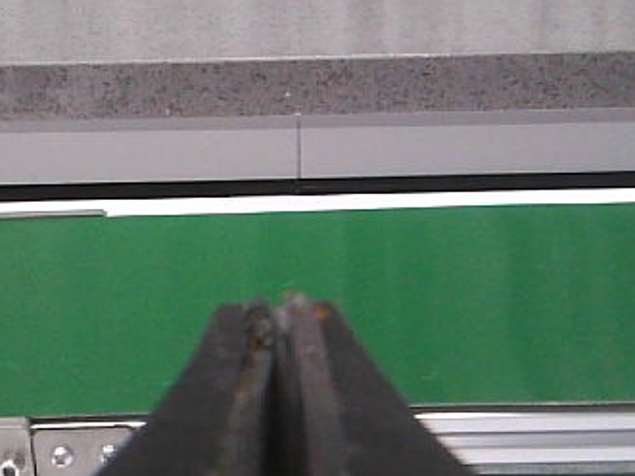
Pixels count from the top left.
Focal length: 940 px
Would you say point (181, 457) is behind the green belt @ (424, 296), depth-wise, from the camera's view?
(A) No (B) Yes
A
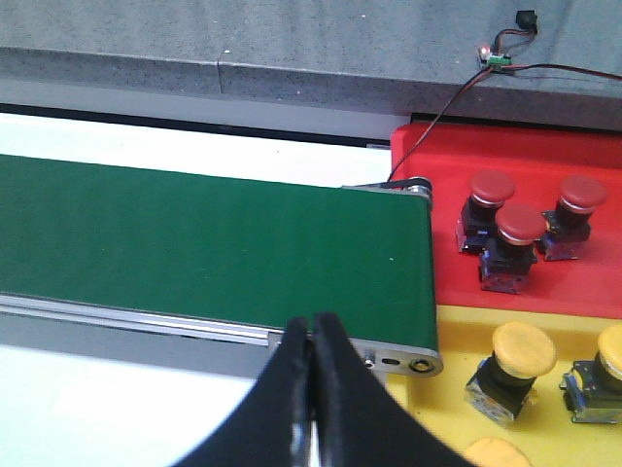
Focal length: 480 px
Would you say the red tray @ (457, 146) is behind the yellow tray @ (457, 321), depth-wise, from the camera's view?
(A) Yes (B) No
A
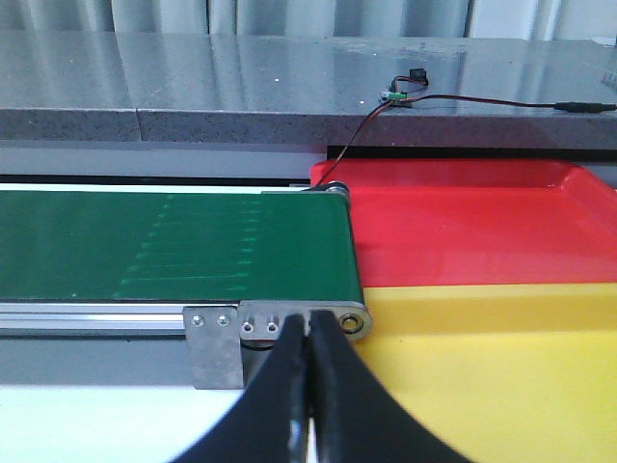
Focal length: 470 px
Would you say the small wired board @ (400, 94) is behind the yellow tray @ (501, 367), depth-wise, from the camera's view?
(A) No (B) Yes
B
